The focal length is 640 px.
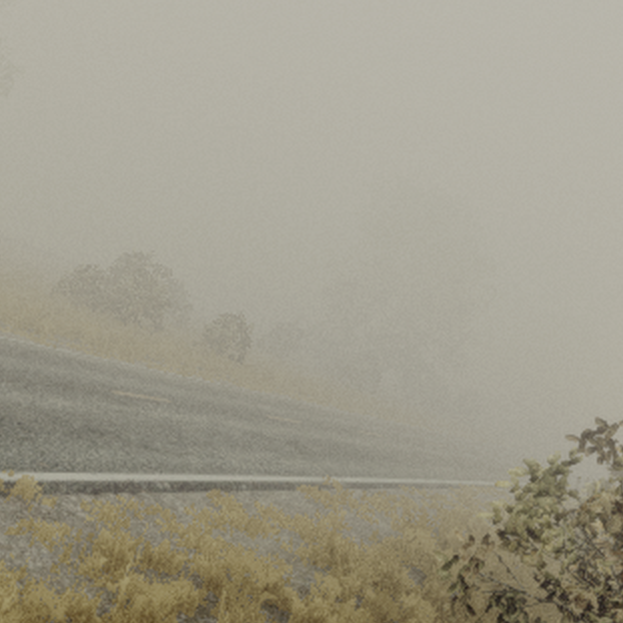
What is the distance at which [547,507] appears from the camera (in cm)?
829

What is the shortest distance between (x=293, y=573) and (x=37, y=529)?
3302 mm

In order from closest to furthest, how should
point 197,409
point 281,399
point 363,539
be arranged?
point 363,539 → point 197,409 → point 281,399

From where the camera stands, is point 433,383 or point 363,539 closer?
point 363,539

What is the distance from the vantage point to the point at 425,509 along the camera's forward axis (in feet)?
49.5

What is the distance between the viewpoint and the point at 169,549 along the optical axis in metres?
6.83

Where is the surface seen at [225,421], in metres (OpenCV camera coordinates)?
(-2.00, 2.52, 14.80)

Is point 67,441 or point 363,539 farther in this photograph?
point 363,539

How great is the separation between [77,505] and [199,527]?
1.52 metres

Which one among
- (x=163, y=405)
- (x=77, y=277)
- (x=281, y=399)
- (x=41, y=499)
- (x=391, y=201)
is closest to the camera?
(x=41, y=499)

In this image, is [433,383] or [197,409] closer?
[197,409]

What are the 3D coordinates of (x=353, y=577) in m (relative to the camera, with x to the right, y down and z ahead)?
(0.51, 3.30, 8.14)

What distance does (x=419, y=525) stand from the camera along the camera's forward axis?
11.5 m

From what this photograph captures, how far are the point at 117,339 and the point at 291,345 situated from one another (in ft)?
88.9

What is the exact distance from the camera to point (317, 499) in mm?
11987

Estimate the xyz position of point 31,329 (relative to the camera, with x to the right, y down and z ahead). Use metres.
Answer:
(-8.09, 0.51, 18.21)

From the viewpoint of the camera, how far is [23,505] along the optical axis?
692cm

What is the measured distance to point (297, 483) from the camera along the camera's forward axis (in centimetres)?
1247

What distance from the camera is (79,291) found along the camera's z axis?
28.7 metres

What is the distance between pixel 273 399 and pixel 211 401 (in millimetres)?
6230

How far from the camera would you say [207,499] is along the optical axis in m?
9.65
